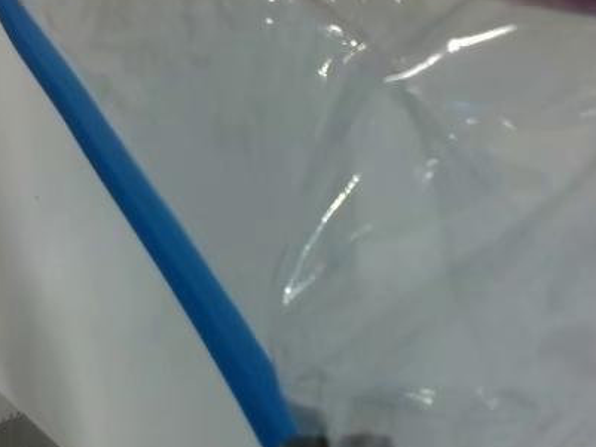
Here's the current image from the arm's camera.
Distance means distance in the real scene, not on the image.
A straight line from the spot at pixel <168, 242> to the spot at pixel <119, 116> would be 2.7 in long.
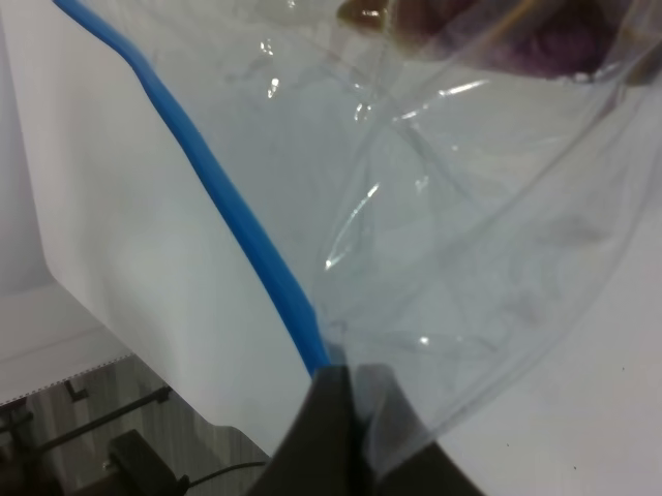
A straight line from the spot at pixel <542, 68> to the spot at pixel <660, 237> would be 3.1 in long.
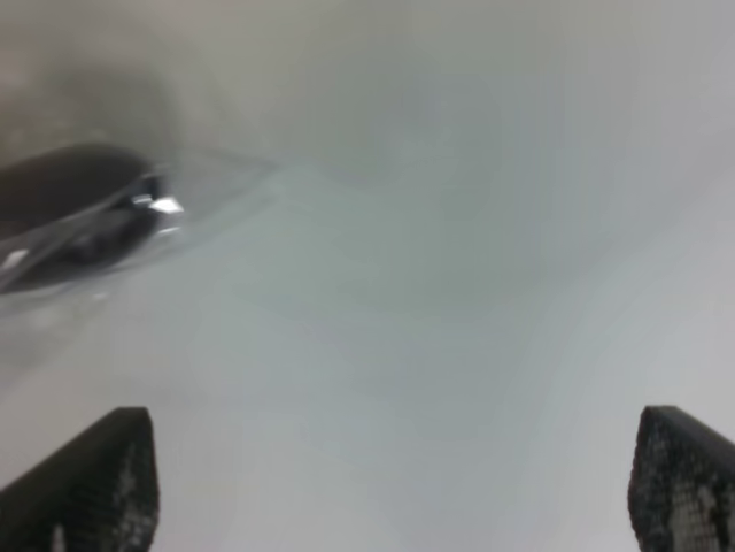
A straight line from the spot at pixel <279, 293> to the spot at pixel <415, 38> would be 4.5 in long.
